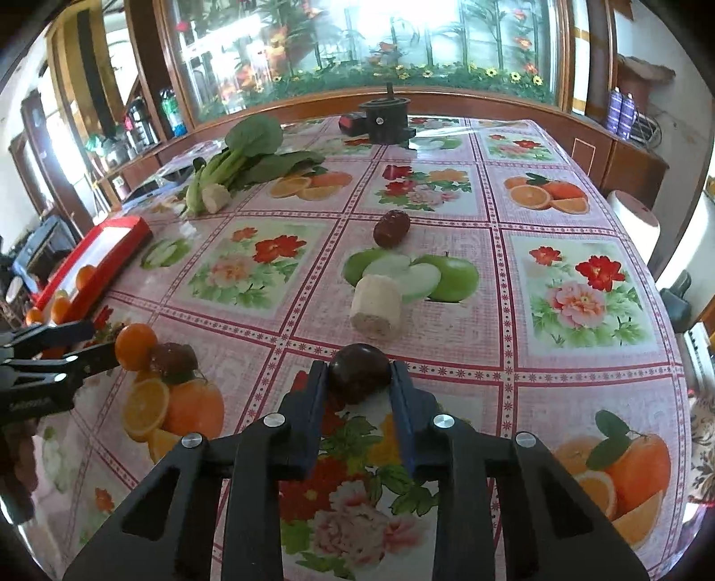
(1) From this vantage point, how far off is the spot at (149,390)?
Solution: 13.5 centimetres
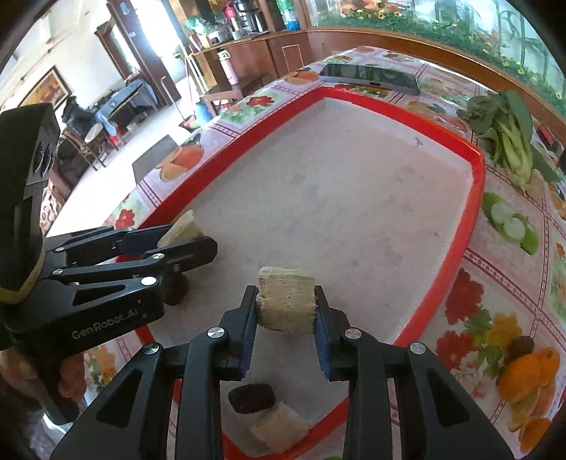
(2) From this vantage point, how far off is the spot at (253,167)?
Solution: 20.4 centimetres
